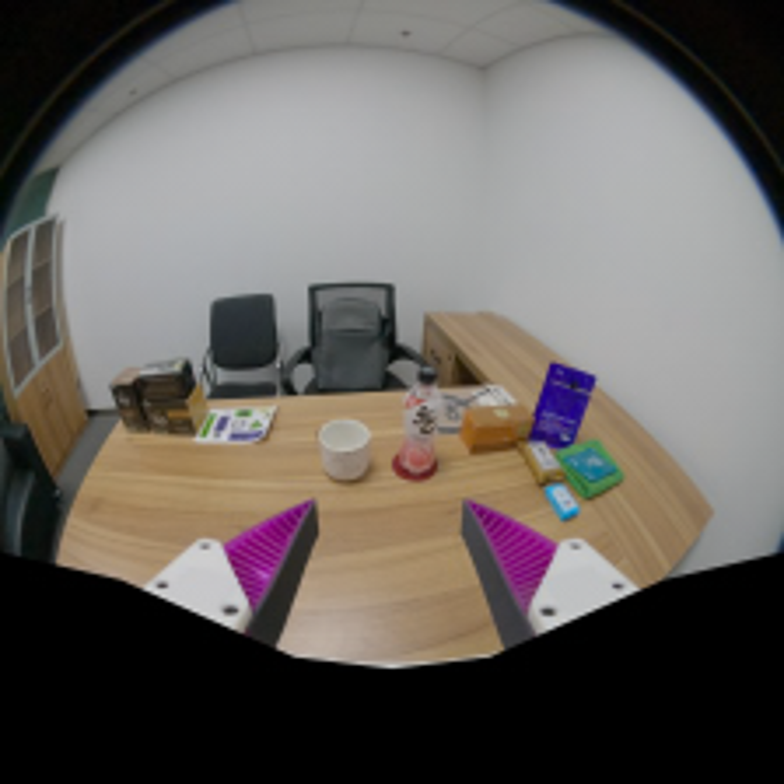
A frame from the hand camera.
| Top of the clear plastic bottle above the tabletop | 8 in |
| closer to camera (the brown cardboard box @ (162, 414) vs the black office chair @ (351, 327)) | the brown cardboard box |
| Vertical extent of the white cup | 3 in |
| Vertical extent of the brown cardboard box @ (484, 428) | 3 in |
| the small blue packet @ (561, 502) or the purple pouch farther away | the purple pouch |
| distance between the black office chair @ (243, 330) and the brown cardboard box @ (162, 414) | 39 in |
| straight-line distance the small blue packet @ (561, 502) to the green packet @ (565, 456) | 5 in |
